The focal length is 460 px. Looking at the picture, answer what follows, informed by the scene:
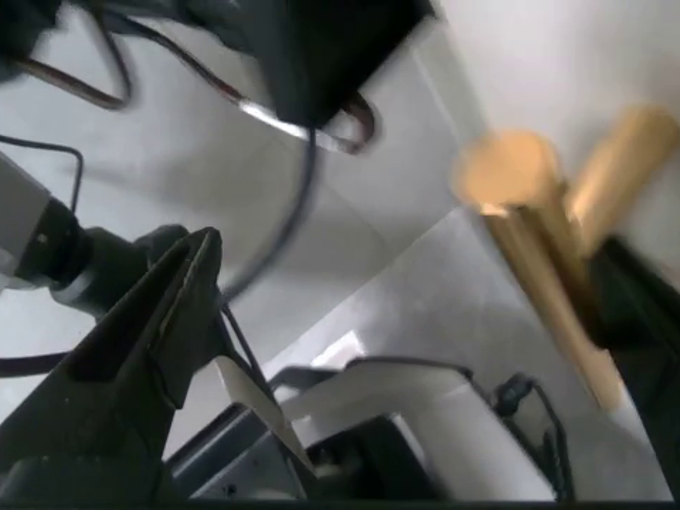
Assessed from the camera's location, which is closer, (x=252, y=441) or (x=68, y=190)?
(x=252, y=441)

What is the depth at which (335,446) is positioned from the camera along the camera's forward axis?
2.119ft

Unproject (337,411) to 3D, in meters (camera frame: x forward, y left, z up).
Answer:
(0.677, 0.002, -0.228)

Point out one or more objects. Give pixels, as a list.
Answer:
- gold handle [551, 241]

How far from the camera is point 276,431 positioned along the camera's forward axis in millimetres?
461

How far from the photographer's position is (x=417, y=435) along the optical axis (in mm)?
631

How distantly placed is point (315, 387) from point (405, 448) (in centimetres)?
17.0

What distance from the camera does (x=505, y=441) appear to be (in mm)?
599

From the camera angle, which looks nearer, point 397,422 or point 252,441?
point 252,441

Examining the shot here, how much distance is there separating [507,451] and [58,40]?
2.504 feet

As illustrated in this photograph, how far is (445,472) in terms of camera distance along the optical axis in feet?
1.961

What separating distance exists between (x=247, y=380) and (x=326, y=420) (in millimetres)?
231

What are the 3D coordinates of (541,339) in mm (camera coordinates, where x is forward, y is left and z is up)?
(923, -412, -172)

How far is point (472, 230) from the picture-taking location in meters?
1.083

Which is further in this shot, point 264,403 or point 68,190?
point 68,190

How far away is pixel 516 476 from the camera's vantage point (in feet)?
1.888

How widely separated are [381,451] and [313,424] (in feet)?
0.347

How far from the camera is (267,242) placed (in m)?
0.929
